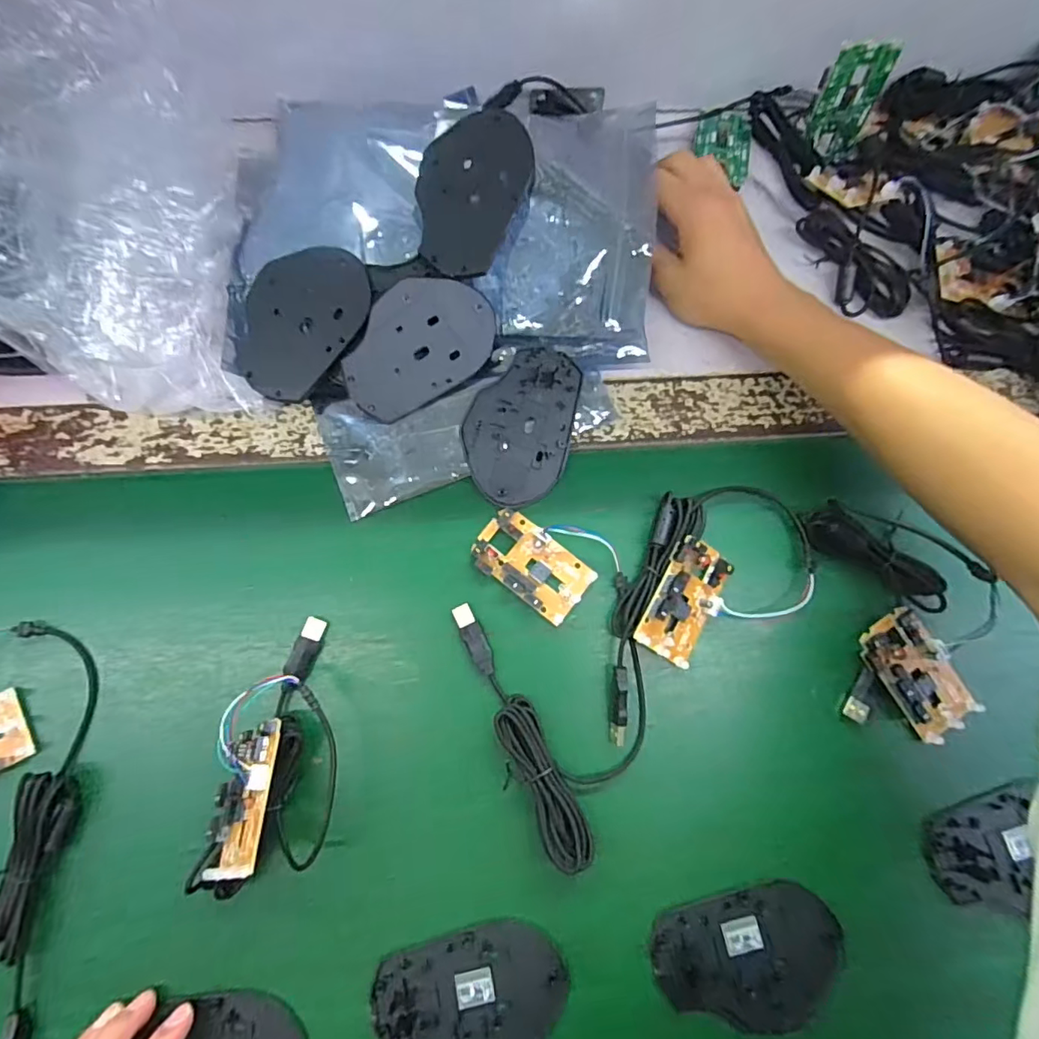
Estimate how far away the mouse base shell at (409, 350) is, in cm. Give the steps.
Opposite edges: (354, 404), (480, 293)
Physical size ≈ 11.4 cm
Apparent size = √((480 - 354)² + (404 - 293)²) = 168 px
Focal length ≈ 530 px
Depth = focal length × physical size / apparent size = 530 × 11.4 / 168 = 36.0 cm
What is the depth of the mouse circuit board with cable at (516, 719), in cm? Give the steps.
Opposite edges: (476, 537), (591, 861)
Physical size ≈ 22.0 cm
Apparent size = √((591 - 476)² + (861 - 537)²) = 344 px
Depth = focal length × physical size / apparent size = 530 × 22.0 / 344 = 33.9 cm
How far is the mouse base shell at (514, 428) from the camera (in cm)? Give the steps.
Opposite edges: (533, 346), (501, 508)
Physical size ≈ 11.4 cm
Apparent size = √((533 - 501)² + (508 - 346)²) = 165 px
Depth = focal length × physical size / apparent size = 530 × 11.4 / 165 = 36.6 cm
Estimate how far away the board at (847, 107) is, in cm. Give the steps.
Opposite edges: (884, 41), (822, 158)
Physical size ≈ 10.1 cm
Apparent size = √((884 - 822)² + (158 - 41)²) = 132 px
Depth = focal length × physical size / apparent size = 530 × 10.1 / 132 = 40.6 cm
